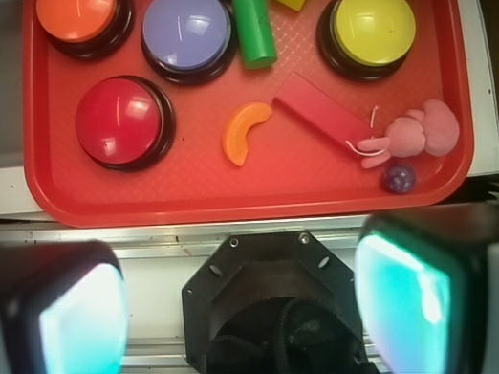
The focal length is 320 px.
(1) How far is the red tray at (51, 191) located from the red button at (122, 121) in centimetres?
Solution: 9.9
(2) Does the red block measure wider than 1 cm across?
Solution: yes
(3) To grasp the red button, what opening width is needed in centimetres?
Solution: 8.0
(4) Tell me how far it is between the red block at (322, 115) and the orange crescent at (235, 129). [centimetres]
Solution: 7.8
